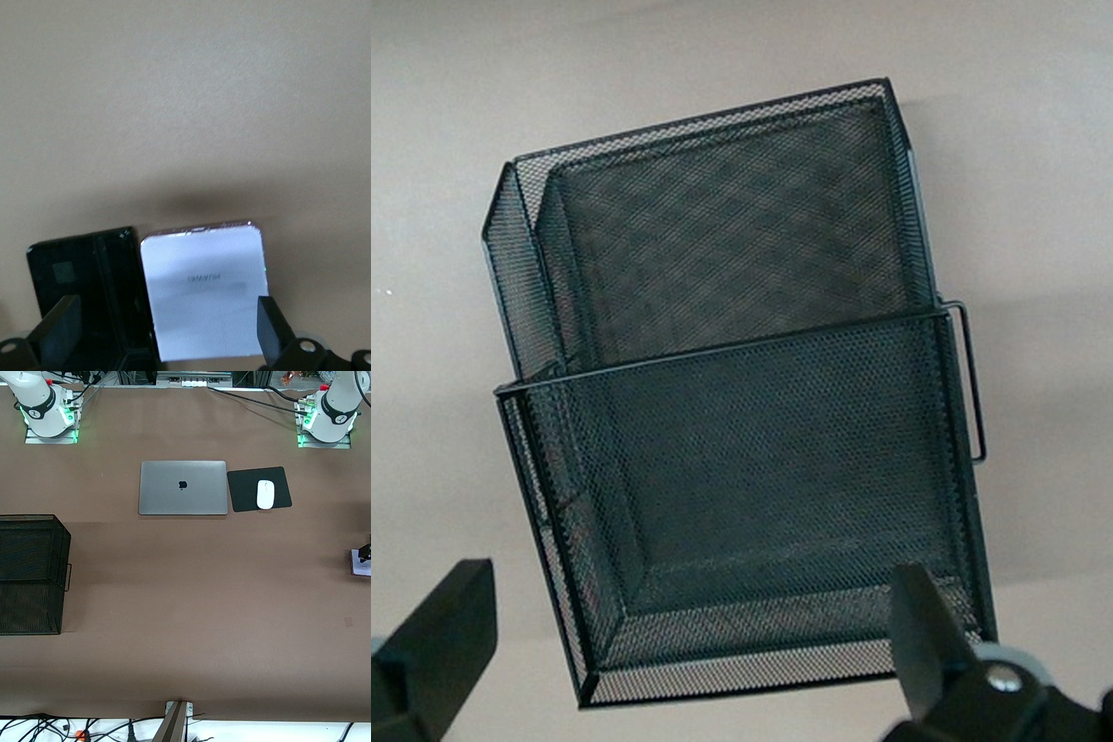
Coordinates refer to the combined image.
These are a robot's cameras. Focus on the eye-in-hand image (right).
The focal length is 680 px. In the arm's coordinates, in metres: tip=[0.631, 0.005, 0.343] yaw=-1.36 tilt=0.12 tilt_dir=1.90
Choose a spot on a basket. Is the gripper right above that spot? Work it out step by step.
Basket: at (687, 647)
Where the gripper would land: (778, 355)
Offset right in the picture ~ -0.054 m
Offset up in the picture ~ -0.170 m
Picture right, in the arm's axes = (cos(yaw), sin(yaw)) = (cos(-1.36), sin(-1.36)) = (0.209, -0.978)
Picture up, in the arm's axes = (-sin(yaw), cos(yaw)) = (0.978, 0.209)
Move = offset right * picture right + offset up * picture up = -0.054 * (0.209, -0.978) + (-0.170) * (0.978, 0.209) = (-0.178, 0.017) m
Target = tip + move = (0.631, 0.005) + (-0.178, 0.017) = (0.453, 0.022) m
Length of the move = sqrt((-0.178)**2 + 0.017**2) = 0.179 m
Lined up (within 0.02 m)? 0.179 >= 0.02, so no
